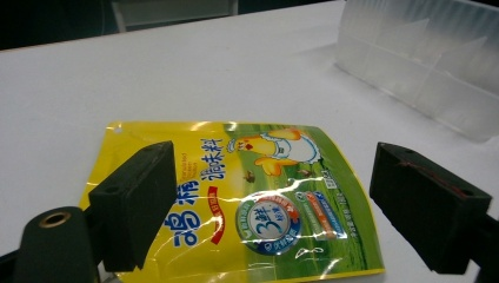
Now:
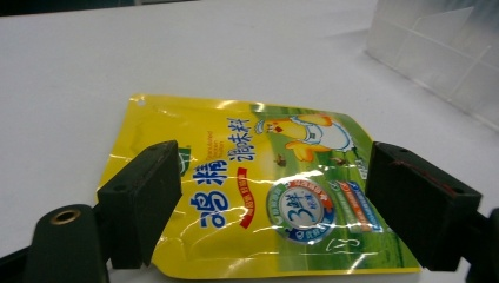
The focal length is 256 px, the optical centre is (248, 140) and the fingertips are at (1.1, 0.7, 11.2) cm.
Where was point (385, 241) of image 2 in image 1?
[349, 245]
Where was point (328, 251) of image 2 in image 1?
[296, 260]
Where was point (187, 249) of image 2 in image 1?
[161, 268]
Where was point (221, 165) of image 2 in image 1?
[193, 185]
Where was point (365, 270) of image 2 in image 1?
[332, 275]
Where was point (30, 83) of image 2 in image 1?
[9, 117]
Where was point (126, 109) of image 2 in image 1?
[103, 137]
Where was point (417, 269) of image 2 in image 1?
[381, 270]
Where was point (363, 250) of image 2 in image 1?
[328, 256]
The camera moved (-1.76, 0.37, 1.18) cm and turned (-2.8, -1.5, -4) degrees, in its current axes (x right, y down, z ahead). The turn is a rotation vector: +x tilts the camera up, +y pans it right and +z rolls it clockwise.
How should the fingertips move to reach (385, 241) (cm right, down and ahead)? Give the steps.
Same point in image 1: (349, 245)
Lens distortion: small
Corrected for the turn = (349, 245) rotated by (2.8, 1.5, 4) degrees = (348, 239)
Parallax in x = 348 - 385 = -37 px
Pixels from centre = 348 - 248 = 100 px
Depth = (focal length * move right - pixels from centre * move ahead) / parallax = (256 * (-1.76) - 100 * 1.18) / (-37) = (-450.56 - 118) / (-37) = -568.56 / (-37) = 15.4 cm
Right of the camera = (x - centre x) * depth / focal length = (385 - 248) * 15.4 / 256 = 8.2 cm
Down from the camera = (y - centre y) * depth / focal length = (241 - 140) * 15.4 / 256 = 6.1 cm
From the fingertips = (right, down, depth) - fingertips = (8.2, 6.1, 15.4) - (1.1, 0.7, 11.2) = (7.1, 5.4, 4.2) cm
Is that point where the fingertips would close? no
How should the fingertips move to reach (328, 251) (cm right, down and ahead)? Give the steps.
Same point in image 1: (296, 260)
Lens distortion: small
Corrected for the turn = (296, 260) rotated by (2.8, 1.5, 4) degrees = (294, 249)
Parallax in x = 294 - 328 = -34 px
Pixels from centre = 294 - 248 = 46 px
Depth = (focal length * move right - pixels from centre * move ahead) / parallax = (256 * (-1.76) - 46 * 1.18) / (-34) = (-450.56 - 54.28) / (-34) = -504.84 / (-34) = 14.8 cm
Right of the camera = (x - centre x) * depth / focal length = (328 - 248) * 14.8 / 256 = 4.6 cm
Down from the camera = (y - centre y) * depth / focal length = (251 - 140) * 14.8 / 256 = 6.4 cm
From the fingertips = (right, down, depth) - fingertips = (4.6, 6.4, 14.8) - (1.1, 0.7, 11.2) = (3.5, 5.7, 3.6) cm
Is that point where the fingertips would close? no
